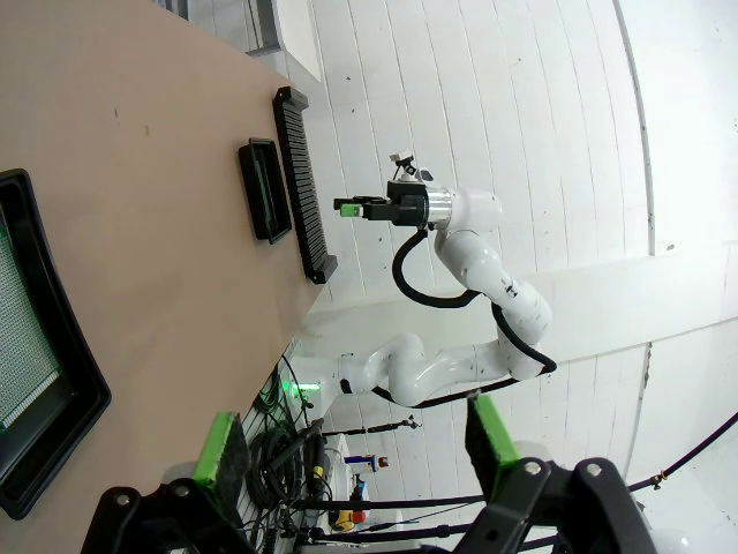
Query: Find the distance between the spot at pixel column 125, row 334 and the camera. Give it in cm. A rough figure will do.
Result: around 35 cm
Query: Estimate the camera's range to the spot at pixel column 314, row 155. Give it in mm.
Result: around 2053 mm
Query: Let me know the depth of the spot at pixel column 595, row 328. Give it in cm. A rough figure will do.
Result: around 208 cm
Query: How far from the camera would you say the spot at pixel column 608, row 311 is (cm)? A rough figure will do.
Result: around 205 cm
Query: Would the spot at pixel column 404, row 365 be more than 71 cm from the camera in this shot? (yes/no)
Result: yes
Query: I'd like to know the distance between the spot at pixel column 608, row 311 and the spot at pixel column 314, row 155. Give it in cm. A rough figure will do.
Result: around 180 cm
